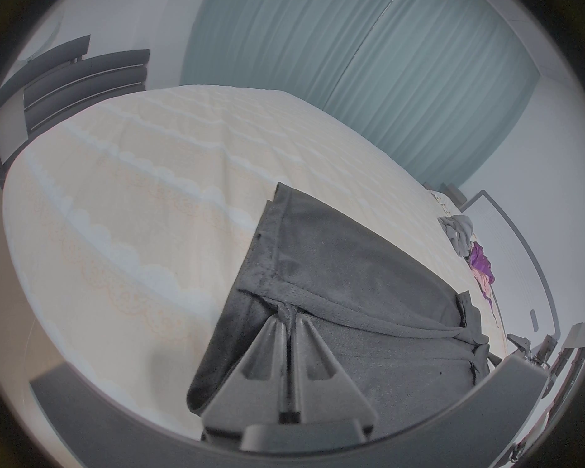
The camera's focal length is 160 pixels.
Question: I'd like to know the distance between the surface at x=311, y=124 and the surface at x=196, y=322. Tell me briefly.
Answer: That's roughly 0.584 metres.

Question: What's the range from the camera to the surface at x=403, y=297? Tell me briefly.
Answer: Around 0.157 metres.

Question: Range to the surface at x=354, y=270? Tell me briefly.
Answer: Looks like 0.143 metres.

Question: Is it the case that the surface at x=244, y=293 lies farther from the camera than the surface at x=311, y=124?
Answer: No

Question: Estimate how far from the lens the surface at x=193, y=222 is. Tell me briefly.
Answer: 0.107 metres or so.

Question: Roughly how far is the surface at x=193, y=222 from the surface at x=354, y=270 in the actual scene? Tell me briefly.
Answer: approx 0.141 metres

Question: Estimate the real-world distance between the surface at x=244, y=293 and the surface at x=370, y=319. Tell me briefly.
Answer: Just about 0.102 metres.

